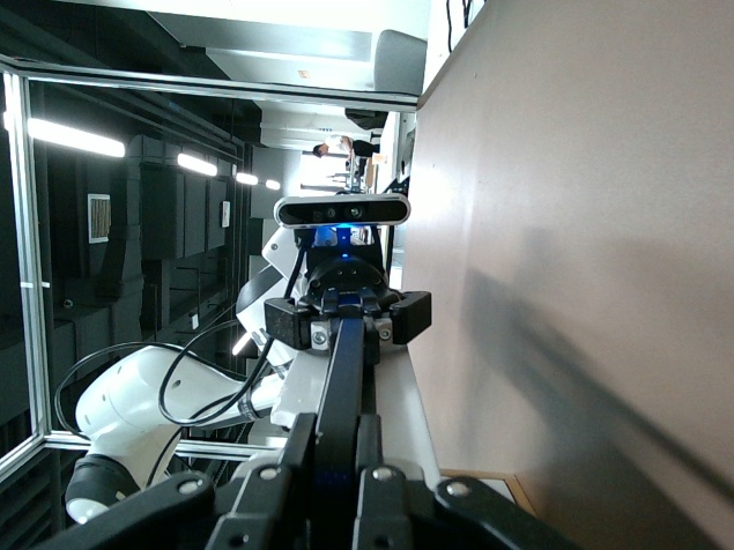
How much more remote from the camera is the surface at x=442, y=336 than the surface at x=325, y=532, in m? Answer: 0.640
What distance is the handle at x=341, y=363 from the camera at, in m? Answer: 0.189
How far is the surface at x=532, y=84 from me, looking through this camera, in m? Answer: 0.426
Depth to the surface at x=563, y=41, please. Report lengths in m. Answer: 0.366
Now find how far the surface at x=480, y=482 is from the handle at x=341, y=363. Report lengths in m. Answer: 0.087
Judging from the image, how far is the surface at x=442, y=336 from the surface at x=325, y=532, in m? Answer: 0.656
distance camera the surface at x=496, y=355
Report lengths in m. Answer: 0.481
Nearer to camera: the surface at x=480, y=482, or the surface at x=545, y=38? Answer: surface at x=480, y=482
